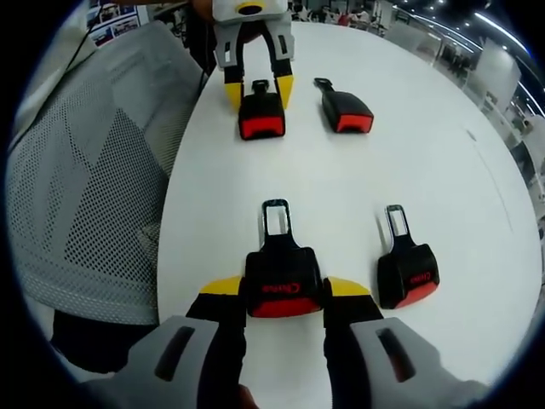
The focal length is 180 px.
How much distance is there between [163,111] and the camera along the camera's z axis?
0.659 ft

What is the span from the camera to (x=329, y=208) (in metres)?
0.156

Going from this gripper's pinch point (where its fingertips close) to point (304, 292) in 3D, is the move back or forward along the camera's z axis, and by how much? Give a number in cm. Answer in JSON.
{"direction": "back", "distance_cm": 2.2}

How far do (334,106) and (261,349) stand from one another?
0.254 meters

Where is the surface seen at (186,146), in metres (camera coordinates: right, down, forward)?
(-0.114, -0.074, 0.198)

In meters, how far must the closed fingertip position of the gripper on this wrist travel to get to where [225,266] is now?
0.048

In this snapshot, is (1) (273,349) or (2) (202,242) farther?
(2) (202,242)

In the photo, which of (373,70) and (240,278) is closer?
(240,278)

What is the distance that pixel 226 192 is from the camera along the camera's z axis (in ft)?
0.539

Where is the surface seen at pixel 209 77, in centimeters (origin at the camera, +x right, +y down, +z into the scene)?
(-14.7, -27.4, 29.9)

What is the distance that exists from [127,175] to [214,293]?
0.163 meters

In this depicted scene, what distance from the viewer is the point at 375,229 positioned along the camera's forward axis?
0.145 metres

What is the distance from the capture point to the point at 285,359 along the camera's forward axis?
0.320 feet

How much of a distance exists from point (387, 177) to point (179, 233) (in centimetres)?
21.8

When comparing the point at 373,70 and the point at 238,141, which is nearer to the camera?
the point at 238,141

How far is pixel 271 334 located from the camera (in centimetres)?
10.8

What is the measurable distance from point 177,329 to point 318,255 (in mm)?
112

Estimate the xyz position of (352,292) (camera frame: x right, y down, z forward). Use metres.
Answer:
(0.040, 0.047, 0.084)

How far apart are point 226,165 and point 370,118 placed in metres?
0.174

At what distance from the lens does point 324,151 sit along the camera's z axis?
18.8 centimetres

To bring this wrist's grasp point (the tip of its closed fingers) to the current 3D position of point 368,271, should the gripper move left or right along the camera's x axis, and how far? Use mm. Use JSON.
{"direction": "right", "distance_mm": 70}

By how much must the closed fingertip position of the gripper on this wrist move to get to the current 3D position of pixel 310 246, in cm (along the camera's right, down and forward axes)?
(2.2, -2.9, 1.4)

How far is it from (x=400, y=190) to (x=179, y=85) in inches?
14.55

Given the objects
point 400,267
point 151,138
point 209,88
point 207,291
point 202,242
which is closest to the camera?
point 207,291

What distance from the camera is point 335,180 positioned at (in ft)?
0.557

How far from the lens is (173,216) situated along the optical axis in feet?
0.501

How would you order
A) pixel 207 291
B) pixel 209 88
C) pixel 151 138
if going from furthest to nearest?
pixel 209 88
pixel 151 138
pixel 207 291
